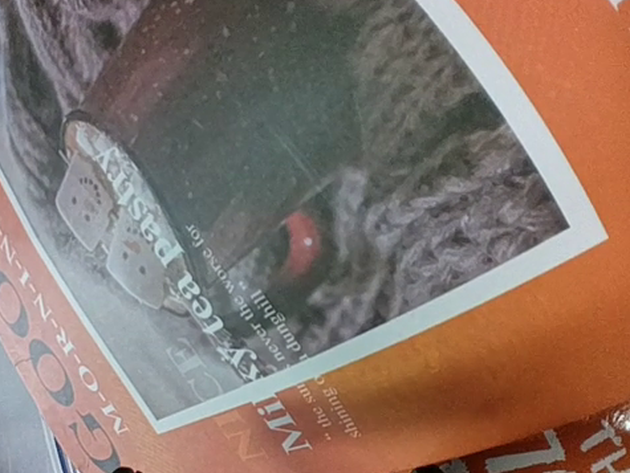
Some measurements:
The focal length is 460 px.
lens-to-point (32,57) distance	10.6 cm
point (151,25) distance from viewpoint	8.6 cm
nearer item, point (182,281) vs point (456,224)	Point (456,224)
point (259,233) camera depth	9.0 cm
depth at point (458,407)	8.0 cm
